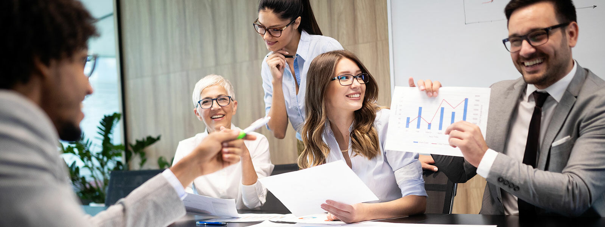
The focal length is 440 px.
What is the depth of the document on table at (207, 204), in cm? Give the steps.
Edge pixels: (183, 201), (236, 209)
Real size ≈ 24.1 cm
Size in pixels = sqrt((236 - 183)^2 + (209 - 201)^2) = 54 px
Distance from the camera = focal length * real size / size in pixels = 440 * 24.1 / 54 = 196.4 cm
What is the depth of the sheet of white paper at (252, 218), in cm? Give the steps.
Edge pixels: (210, 219), (295, 216)
Real size ≈ 36.6 cm
Size in pixels = sqrt((295 - 210)^2 + (219 - 216)^2) = 85 px
Distance from the camera = focal length * real size / size in pixels = 440 * 36.6 / 85 = 189.5 cm
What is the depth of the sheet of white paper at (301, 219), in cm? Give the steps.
Edge pixels: (268, 220), (344, 223)
Real size ≈ 29.8 cm
Size in pixels = sqrt((344 - 268)^2 + (223 - 220)^2) = 76 px
Distance from the camera = focal length * real size / size in pixels = 440 * 29.8 / 76 = 172.5 cm
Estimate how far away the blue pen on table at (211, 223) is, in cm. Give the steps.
Edge pixels: (195, 223), (226, 224)
Real size ≈ 12.8 cm
Size in pixels = sqrt((226 - 195)^2 + (224 - 223)^2) = 31 px
Distance from the camera = focal length * real size / size in pixels = 440 * 12.8 / 31 = 181.7 cm
